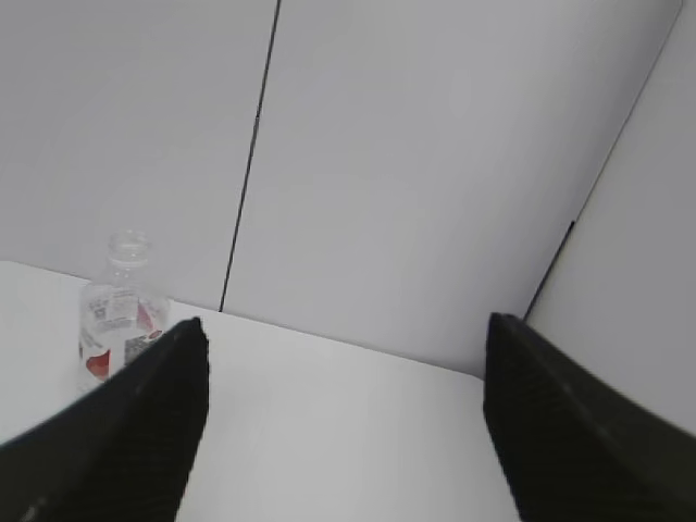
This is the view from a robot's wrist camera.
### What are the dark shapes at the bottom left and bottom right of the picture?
They look like the two fingers of the gripper.

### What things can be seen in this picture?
There is a clear plastic bottle with a red and white label, a white surface, pale wall panels and two dark gripper fingers.

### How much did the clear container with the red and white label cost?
The photo doesn't show its price, so I can't tell.

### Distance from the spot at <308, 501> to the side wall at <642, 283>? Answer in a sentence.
They're about 36.1 cm apart.

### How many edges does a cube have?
A cube has twelve edges.

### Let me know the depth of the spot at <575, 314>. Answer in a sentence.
The spot at <575, 314> sits about 57.5 cm away.

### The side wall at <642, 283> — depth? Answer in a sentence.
I'd say 48.5 cm.

